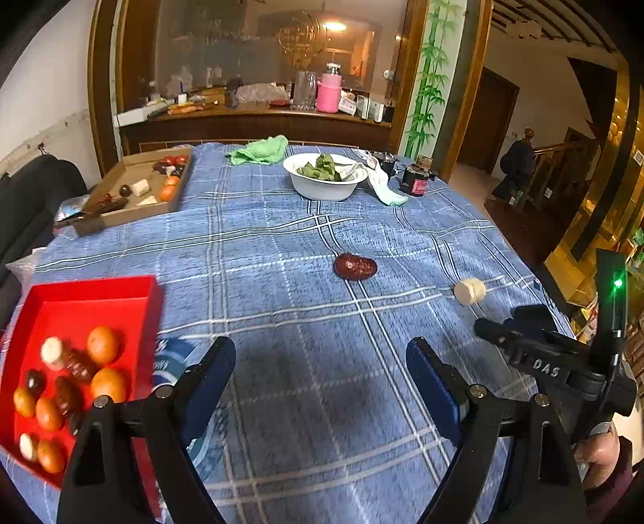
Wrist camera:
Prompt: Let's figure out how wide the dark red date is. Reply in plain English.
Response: The span of the dark red date from edge to edge is 3.0 centimeters.

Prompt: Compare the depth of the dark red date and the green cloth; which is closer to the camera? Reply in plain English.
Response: Looking at the dark red date and the green cloth, what sits nearer the lens is the dark red date.

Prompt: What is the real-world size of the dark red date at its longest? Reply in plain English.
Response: The longest measurement of the dark red date is around 5.1 centimeters.

